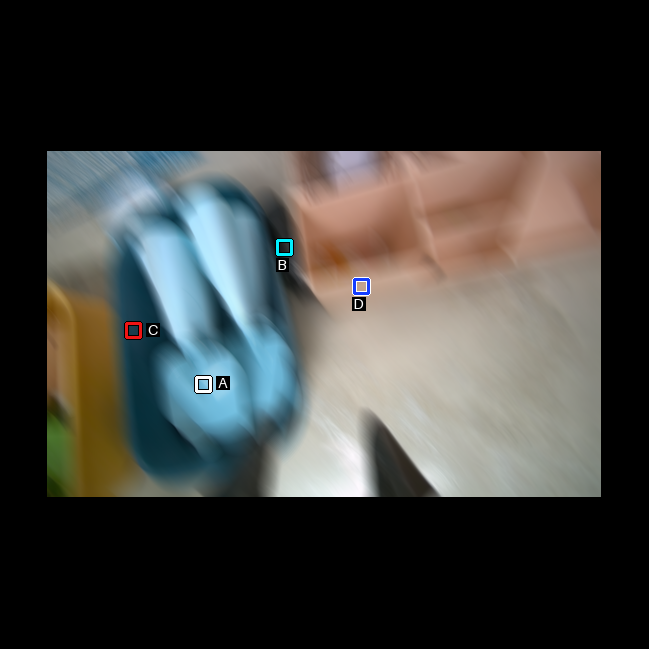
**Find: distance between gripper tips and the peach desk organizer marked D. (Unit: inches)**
4.0

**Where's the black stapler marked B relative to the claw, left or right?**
left

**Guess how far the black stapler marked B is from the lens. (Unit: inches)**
8.2

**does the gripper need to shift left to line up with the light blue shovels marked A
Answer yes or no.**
Yes

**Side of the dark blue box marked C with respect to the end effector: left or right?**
left

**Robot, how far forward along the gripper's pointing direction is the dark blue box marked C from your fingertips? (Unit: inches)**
4.3

